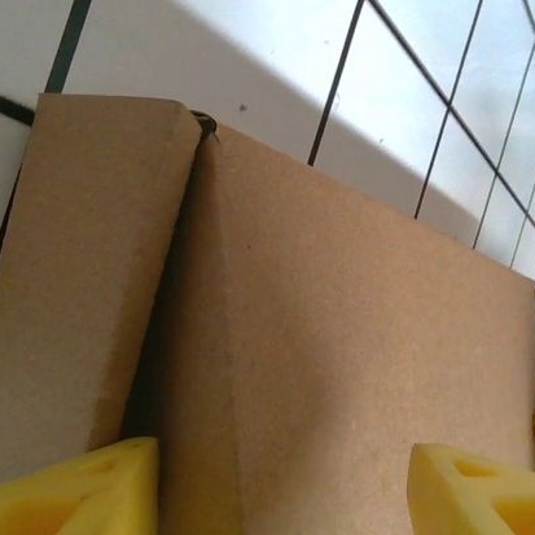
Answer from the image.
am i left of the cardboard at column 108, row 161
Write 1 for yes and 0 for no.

0

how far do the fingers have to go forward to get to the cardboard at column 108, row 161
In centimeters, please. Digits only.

3.0

